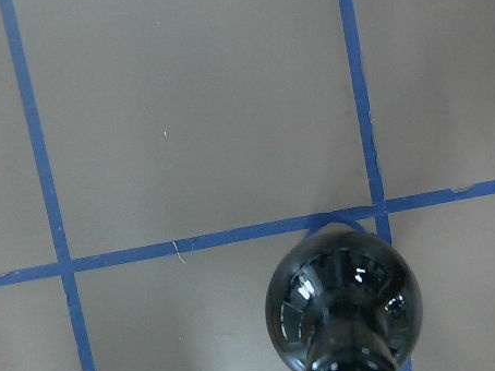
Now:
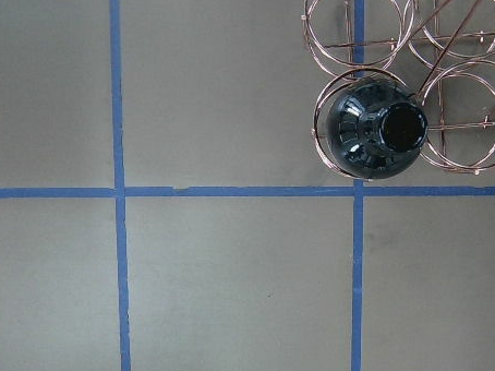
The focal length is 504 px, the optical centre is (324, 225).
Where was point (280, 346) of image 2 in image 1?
out of view
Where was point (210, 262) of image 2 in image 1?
out of view
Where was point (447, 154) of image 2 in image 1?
out of view
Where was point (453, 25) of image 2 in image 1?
out of view
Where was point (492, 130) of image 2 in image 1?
out of view
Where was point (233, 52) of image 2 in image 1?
out of view
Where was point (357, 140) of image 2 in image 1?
out of view
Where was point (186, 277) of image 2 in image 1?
[486, 308]
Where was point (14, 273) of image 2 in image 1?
[252, 342]
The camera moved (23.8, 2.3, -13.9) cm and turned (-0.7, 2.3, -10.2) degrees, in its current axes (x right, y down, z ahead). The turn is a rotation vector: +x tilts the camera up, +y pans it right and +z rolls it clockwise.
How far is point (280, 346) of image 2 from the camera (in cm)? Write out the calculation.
Same point in image 1: out of view, so can't triangulate
Depth ≈ 53.4 cm
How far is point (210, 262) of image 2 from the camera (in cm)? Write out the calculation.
Same point in image 1: out of view, so can't triangulate
Depth ≈ 52.4 cm
